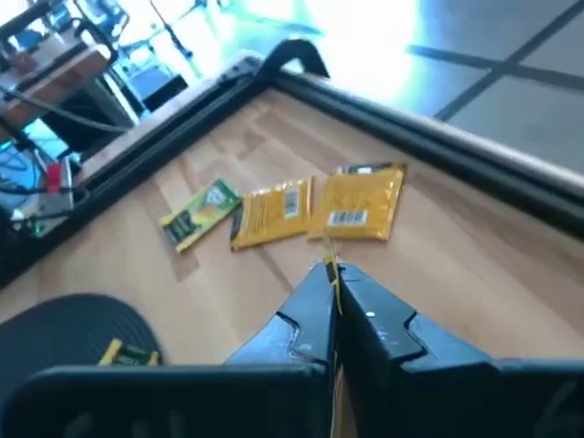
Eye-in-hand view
Q1. How much is the distance from the spot at (521, 35) to the spot at (487, 315)?
Options: 984 millimetres | 470 millimetres | 225 millimetres | 2057 millimetres
A1. 2057 millimetres

Q2. checking depth order, the spot at (254, 297) or the spot at (495, 232) nearer the camera?
Options: the spot at (254, 297) | the spot at (495, 232)
A2. the spot at (495, 232)

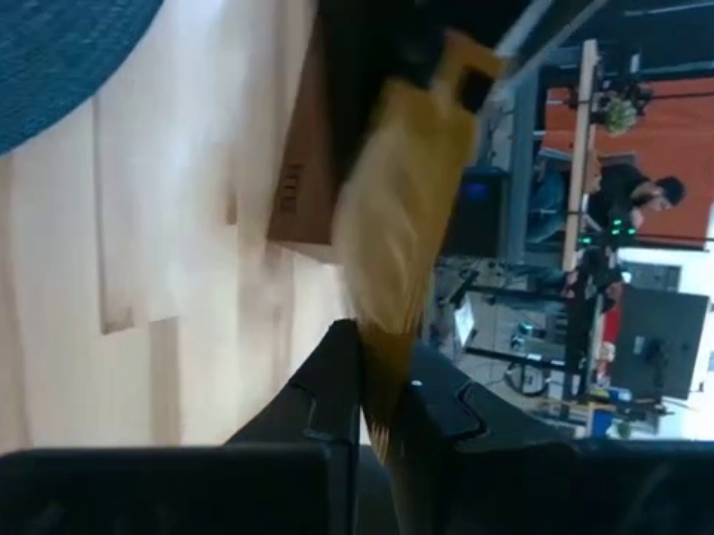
Q3. How much is the distance from the spot at (689, 100) to the spot at (313, 94)?
Options: 1207 millimetres | 3708 millimetres | 2115 millimetres
A3. 3708 millimetres

Q4. checking depth order, the spot at (564, 69) or the spot at (48, 116) nearer the camera?
Options: the spot at (564, 69) | the spot at (48, 116)
A4. the spot at (48, 116)

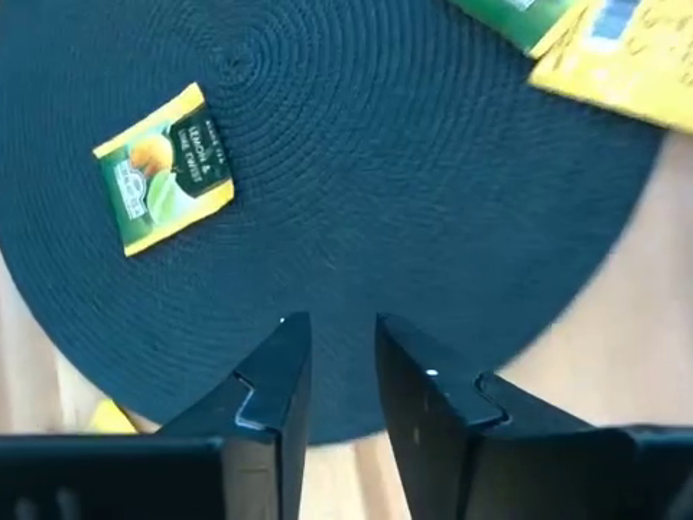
Q5. How much is the distance from the spot at (163, 280) to the spot at (559, 65)?
Options: 101 millimetres | 206 millimetres | 49 millimetres
A5. 206 millimetres

Q6. checking depth order, the spot at (199, 93) or the spot at (621, 57) nearer the camera?
Options: the spot at (199, 93) | the spot at (621, 57)
A6. the spot at (621, 57)

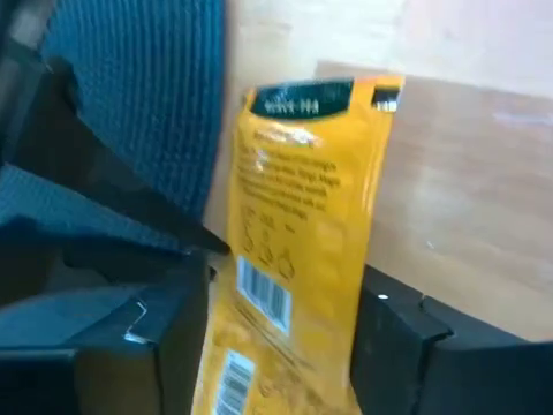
Q7. How much is the distance from the spot at (451, 125) to the spot at (410, 123) (mm)?
A7. 10 millimetres

Q8. checking depth order, the spot at (249, 228) or the spot at (395, 351) nearer the camera?
Options: the spot at (249, 228) | the spot at (395, 351)
A8. the spot at (395, 351)

